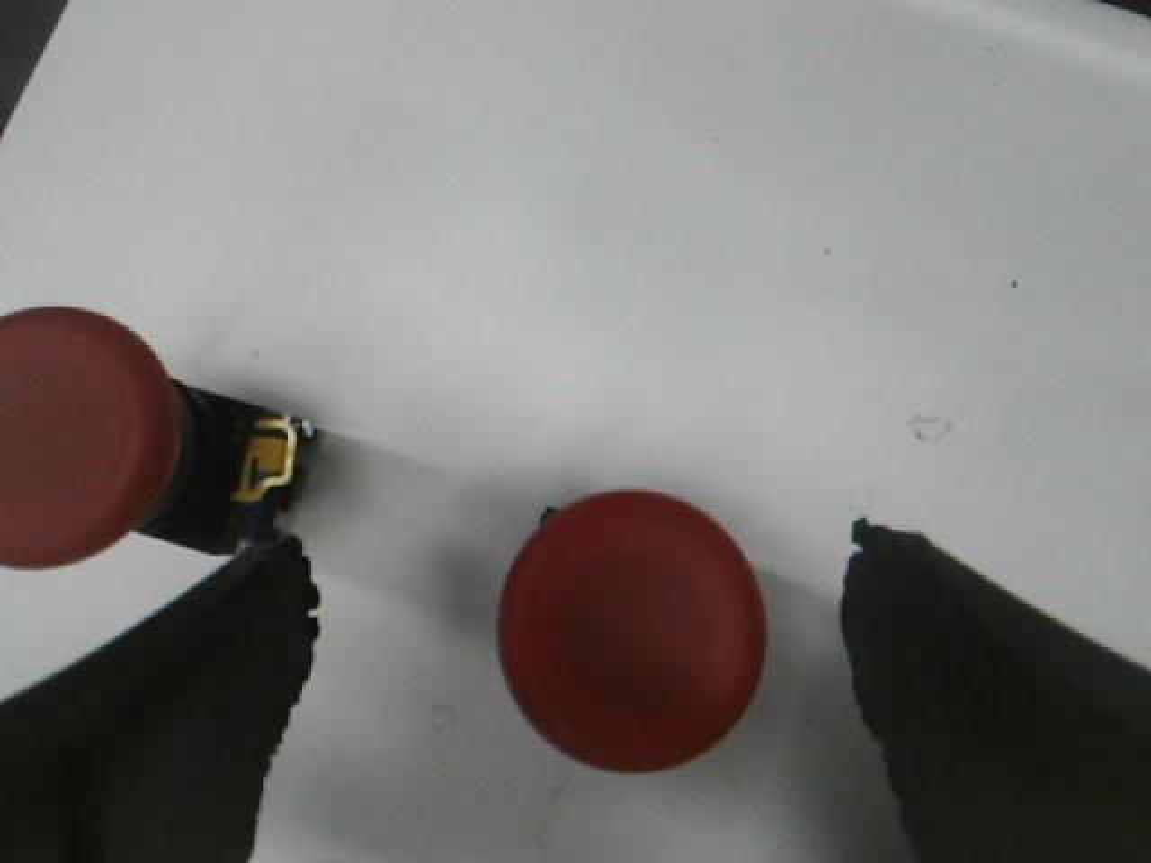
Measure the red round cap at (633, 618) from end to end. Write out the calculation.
Physical size ~ 3.8 cm
Edge pixels: (633, 491), (633, 770)
Size in the image = 770 - 491 = 279 px
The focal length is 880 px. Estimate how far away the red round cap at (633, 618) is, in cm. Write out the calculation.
Distance = focal length * physical size / size in the image = 880 * 3.8 / 279 = 12.0 cm
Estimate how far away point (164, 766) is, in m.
0.076
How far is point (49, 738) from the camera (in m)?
0.067
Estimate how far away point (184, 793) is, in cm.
8.0
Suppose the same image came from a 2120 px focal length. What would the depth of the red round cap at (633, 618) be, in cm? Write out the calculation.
Distance = focal length * physical size / size in the image = 2120 * 3.8 / 279 = 28.9 cm
